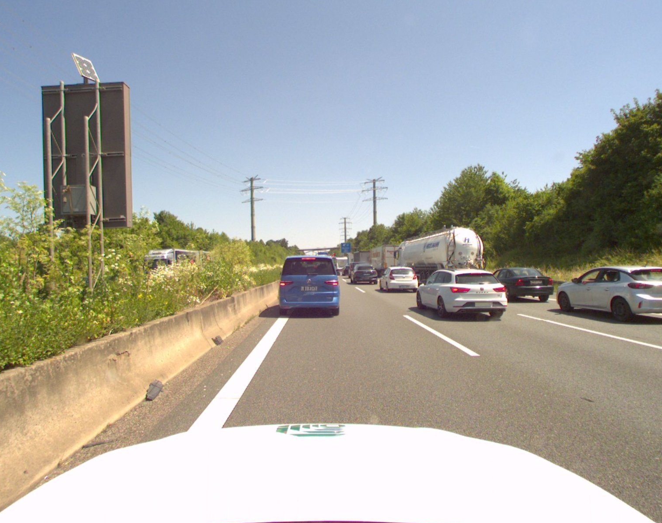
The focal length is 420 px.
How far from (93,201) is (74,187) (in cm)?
50

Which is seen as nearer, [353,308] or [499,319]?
[499,319]

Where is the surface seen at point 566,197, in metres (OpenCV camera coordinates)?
(18.87, -5.07, 35.70)

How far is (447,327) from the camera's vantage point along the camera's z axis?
10.5 metres

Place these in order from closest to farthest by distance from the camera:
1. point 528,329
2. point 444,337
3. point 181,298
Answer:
point 181,298 → point 444,337 → point 528,329

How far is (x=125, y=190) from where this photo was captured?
6.02 meters

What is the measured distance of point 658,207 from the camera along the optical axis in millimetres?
27186

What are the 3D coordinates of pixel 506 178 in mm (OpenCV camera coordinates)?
(23998, -11251, 60596)

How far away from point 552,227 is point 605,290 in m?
27.2

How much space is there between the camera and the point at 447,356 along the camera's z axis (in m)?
7.24

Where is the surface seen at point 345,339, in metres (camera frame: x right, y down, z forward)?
(0.27, 1.61, 8.94)

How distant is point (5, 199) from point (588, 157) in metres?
39.0

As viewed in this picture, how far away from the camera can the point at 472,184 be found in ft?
198

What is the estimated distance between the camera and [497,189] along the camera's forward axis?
59247 mm

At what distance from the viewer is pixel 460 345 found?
8.17 meters

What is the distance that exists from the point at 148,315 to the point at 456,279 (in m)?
8.94

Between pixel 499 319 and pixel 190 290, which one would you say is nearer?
pixel 190 290

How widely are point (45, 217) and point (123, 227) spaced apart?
1315 mm

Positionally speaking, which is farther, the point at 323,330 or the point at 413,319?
the point at 413,319

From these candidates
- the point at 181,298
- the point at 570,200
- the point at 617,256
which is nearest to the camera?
the point at 181,298

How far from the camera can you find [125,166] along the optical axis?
6065mm

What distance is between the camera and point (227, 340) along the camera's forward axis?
8.59 meters

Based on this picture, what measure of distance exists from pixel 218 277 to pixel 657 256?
2583 centimetres
